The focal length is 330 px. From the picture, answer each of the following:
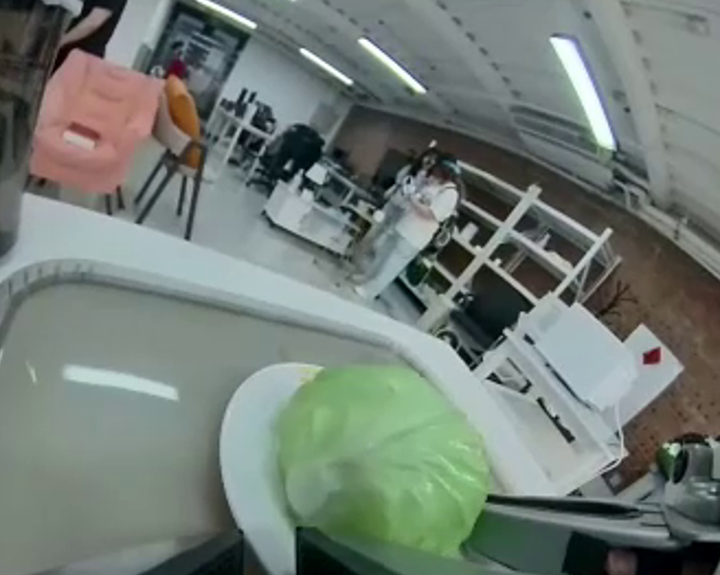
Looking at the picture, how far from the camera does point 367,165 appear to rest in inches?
240.82

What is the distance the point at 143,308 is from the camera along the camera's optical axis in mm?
166

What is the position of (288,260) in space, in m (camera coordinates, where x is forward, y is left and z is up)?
(2.863, 0.606, 0.249)

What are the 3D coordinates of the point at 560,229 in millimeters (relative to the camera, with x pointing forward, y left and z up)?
(3547, -2160, 677)

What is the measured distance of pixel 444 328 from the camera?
368.2 cm

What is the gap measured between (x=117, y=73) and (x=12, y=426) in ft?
7.845

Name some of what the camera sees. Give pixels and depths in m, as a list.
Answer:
- cabbage [385, 457]: 0.117 m
- plate [251, 457]: 0.114 m

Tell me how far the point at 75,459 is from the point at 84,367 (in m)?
0.047

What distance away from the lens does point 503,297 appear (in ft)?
11.765

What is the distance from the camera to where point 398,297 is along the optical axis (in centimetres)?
420.9

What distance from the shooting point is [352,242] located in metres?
3.925

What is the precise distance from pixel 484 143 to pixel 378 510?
552.9 centimetres

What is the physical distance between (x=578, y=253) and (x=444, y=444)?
405.2 centimetres

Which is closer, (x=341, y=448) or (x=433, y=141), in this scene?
(x=341, y=448)

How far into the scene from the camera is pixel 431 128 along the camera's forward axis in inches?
224.61

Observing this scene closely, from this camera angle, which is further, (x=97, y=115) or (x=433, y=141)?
(x=433, y=141)

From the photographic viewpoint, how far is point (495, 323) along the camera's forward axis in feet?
11.280

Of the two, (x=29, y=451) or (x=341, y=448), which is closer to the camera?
(x=29, y=451)
